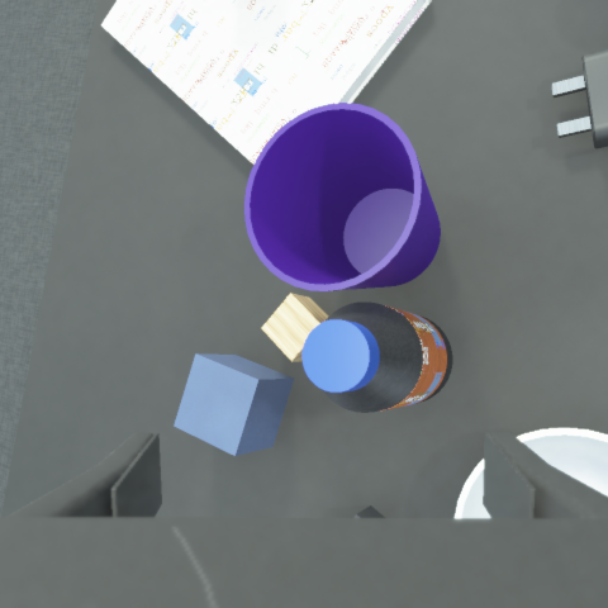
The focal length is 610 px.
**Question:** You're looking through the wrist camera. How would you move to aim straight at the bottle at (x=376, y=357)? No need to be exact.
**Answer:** right: 24 mm, up: 5 mm

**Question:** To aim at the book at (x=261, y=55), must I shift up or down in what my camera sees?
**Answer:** up

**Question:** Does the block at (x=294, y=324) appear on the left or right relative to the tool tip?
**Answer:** left

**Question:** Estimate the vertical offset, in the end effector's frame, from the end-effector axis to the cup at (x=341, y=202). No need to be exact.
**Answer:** up: 74 mm

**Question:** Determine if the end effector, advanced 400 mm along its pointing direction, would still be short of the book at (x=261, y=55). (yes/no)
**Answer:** no

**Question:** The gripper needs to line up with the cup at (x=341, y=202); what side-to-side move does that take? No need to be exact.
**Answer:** right: 13 mm

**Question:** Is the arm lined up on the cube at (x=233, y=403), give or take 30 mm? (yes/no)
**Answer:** no

